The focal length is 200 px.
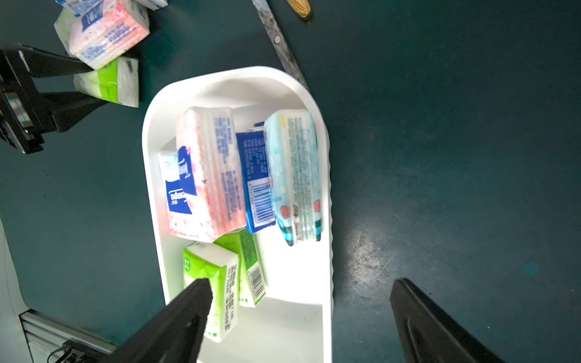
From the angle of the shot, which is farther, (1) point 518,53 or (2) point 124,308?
(2) point 124,308

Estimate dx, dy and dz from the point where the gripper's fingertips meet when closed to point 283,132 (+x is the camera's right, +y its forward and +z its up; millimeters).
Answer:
(-11, 20, 75)

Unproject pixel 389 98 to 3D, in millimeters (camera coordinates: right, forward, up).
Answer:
(79, 171, 62)

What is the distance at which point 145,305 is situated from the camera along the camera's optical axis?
1.080ft

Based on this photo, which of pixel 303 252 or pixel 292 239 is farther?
pixel 303 252

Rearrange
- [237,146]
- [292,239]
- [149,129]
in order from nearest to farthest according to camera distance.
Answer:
[292,239]
[237,146]
[149,129]

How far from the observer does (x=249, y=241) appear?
22.1cm

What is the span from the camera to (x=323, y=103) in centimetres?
19.0

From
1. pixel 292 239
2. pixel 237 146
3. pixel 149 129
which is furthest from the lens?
pixel 149 129

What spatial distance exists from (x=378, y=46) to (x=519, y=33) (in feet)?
0.297

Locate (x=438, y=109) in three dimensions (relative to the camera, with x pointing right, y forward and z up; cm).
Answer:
(11.3, 16.1, 5.1)

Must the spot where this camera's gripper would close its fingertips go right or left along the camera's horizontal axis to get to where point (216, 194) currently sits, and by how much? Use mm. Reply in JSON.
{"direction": "left", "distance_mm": 56}

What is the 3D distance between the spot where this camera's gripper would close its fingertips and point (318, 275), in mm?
130

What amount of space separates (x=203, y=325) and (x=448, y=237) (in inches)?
7.36

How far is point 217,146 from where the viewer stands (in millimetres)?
129

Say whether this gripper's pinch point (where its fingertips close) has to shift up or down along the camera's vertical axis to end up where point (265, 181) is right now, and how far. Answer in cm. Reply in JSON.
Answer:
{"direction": "up", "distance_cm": 4.8}

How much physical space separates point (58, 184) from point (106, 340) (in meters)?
0.286

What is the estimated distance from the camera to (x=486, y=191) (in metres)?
0.157

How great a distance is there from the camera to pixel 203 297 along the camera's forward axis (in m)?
0.091

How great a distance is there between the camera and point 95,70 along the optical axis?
0.229 m

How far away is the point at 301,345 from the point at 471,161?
0.716 ft

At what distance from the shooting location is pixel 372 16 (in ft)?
0.550

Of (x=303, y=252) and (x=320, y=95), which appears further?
(x=303, y=252)

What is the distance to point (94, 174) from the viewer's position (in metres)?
0.326

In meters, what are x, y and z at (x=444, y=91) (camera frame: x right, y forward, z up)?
(0.116, 0.158, 0.063)

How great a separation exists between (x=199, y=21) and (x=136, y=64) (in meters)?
0.098

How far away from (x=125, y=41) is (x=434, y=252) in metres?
0.367
